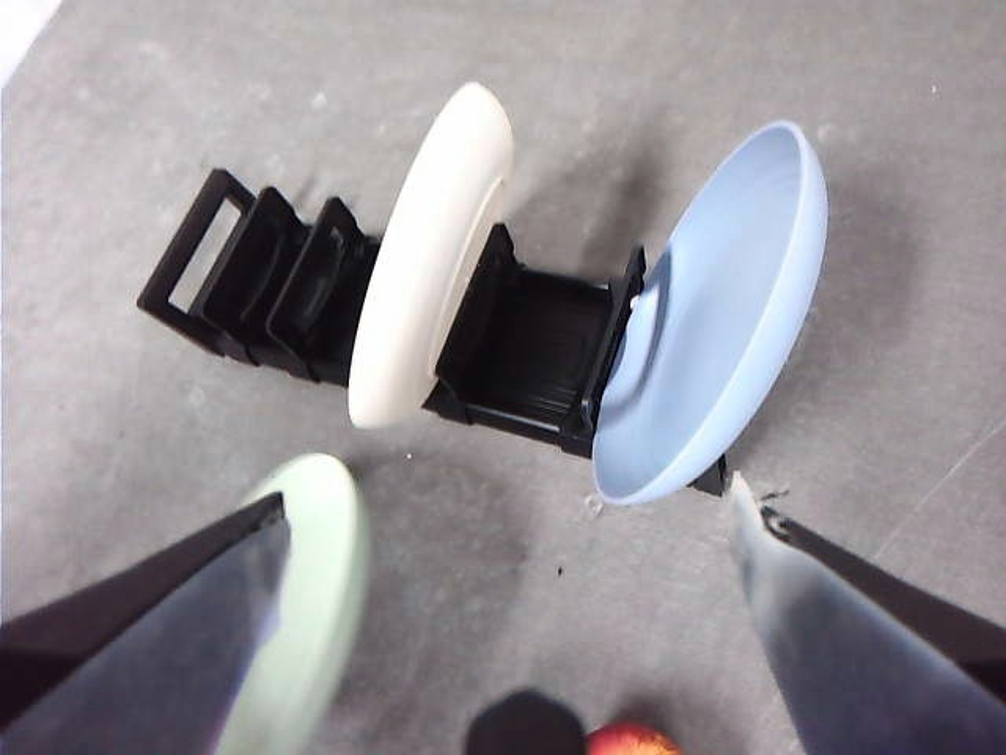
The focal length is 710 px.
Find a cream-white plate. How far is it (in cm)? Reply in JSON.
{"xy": [429, 250], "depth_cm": 31.2}
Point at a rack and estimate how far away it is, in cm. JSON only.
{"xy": [517, 356], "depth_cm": 47.1}
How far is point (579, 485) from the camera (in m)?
0.435
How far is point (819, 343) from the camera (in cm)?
42.9
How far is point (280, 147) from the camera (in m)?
0.626
